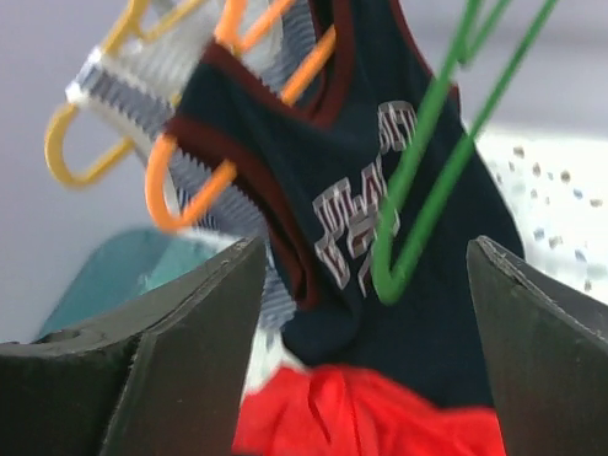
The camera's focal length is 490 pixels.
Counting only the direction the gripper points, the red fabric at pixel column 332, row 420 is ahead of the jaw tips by 2.2 in.
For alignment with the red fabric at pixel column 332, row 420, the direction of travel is left.
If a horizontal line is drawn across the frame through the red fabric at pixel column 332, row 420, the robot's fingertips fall above it.
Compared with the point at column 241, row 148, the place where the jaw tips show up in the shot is lower.
